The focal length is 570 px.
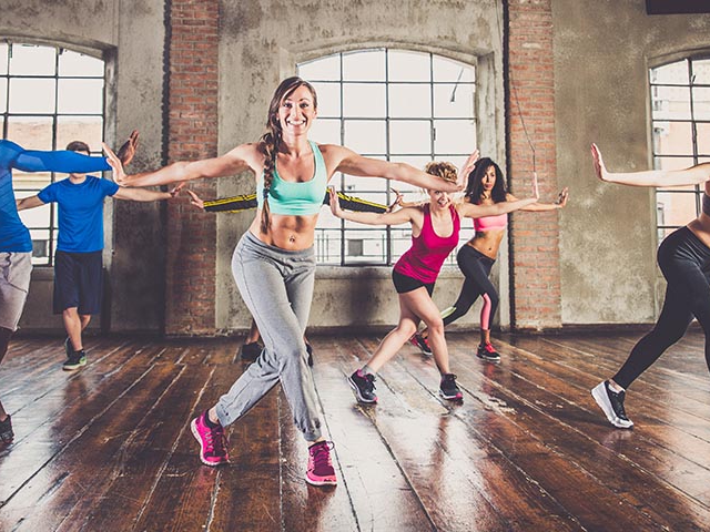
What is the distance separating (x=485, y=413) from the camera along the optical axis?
2846mm

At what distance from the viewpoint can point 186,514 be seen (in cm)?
164

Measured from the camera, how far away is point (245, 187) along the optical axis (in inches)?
240

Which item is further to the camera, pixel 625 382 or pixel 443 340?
pixel 443 340

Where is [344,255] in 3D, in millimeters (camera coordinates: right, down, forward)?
(-124, -123, 6612)

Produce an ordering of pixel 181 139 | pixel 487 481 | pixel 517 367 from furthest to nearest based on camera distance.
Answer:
1. pixel 181 139
2. pixel 517 367
3. pixel 487 481

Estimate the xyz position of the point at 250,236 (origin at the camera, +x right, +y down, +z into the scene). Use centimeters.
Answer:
(-40, -11, 217)

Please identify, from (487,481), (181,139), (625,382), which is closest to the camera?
(487,481)

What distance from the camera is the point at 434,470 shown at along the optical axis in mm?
2034

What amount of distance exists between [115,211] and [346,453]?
4.81m

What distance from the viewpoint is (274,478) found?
6.43 ft

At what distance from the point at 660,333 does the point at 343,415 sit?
5.17 feet

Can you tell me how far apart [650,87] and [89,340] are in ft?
23.4

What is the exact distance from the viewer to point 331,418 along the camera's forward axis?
9.13ft

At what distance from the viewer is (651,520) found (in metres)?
1.61

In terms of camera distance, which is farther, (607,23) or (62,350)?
(607,23)

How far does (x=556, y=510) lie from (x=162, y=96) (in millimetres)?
5759

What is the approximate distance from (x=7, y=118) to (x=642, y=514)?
281 inches

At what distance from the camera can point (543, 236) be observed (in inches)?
251

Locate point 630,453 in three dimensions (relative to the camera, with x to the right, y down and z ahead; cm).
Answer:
(108, 74, 223)

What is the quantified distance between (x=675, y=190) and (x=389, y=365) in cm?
522

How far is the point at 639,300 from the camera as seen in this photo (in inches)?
256

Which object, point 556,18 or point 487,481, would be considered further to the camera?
point 556,18
